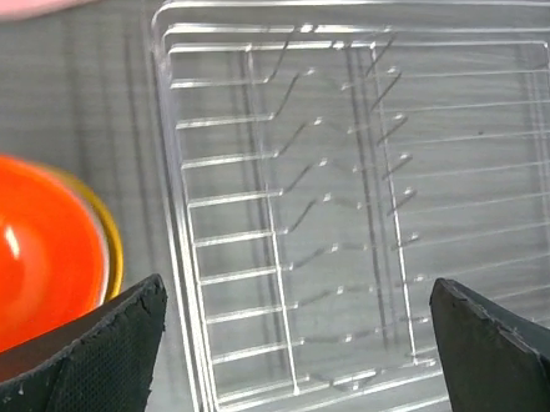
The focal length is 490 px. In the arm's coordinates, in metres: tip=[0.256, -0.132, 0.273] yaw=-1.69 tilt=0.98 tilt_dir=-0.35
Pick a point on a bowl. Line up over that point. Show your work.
Bowl: at (11, 262)
Going straight down, the gripper lands at: (203, 266)
Error right in the image ≈ -0.112 m
Error up in the image ≈ 0.006 m
Image right, in the arm's axes = (cos(yaw), sin(yaw)) = (cos(-1.69), sin(-1.69)) = (-0.119, -0.993)
Image up, in the arm's axes = (-sin(yaw), cos(yaw)) = (0.993, -0.119)
Move = error right × image right + error up × image up = -0.112 × (-0.119, -0.993) + 0.006 × (0.993, -0.119) = (0.019, 0.111) m
Target = tip + move = (0.256, -0.132) + (0.019, 0.111) = (0.275, -0.021) m
Length of the move = √(0.019² + 0.111²) = 0.113 m
Lined up already (within 0.02 m)? 0.113 ≥ 0.02, so no
